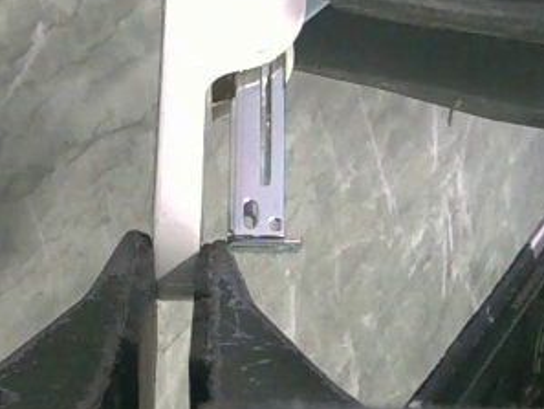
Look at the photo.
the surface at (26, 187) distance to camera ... 17.7 cm.
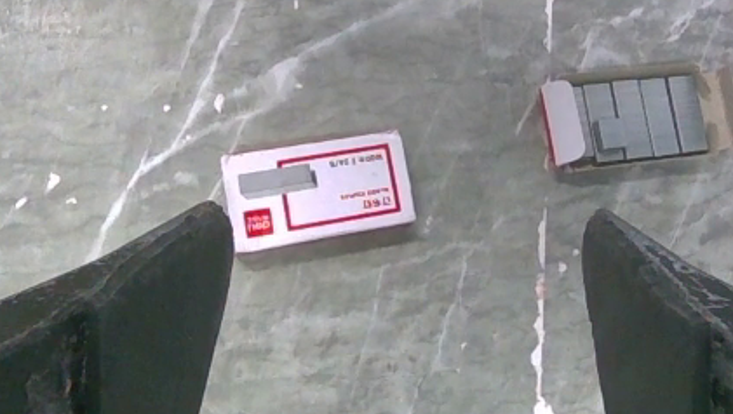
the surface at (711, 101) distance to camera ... 31.9 cm.
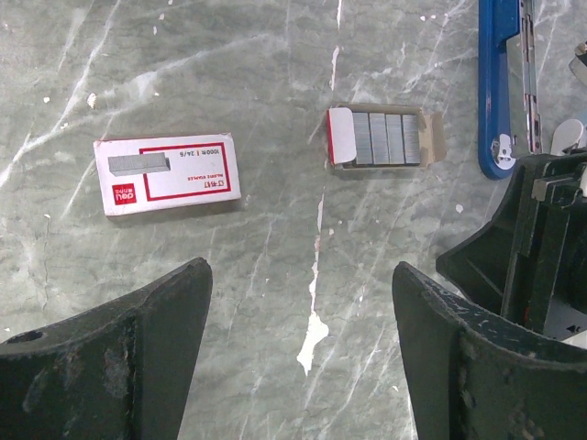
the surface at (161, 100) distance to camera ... 22.3 cm.
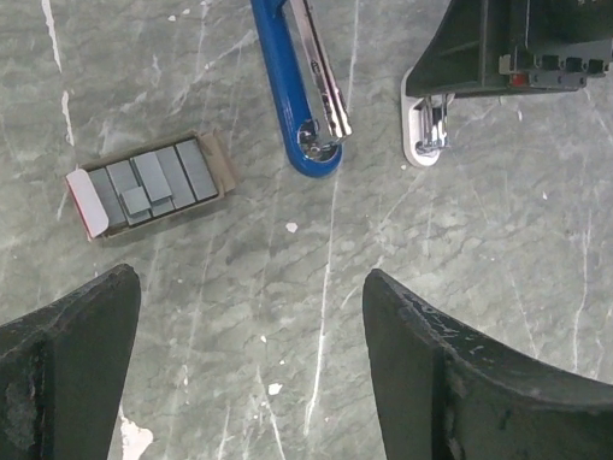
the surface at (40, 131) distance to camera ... 26.3 cm.
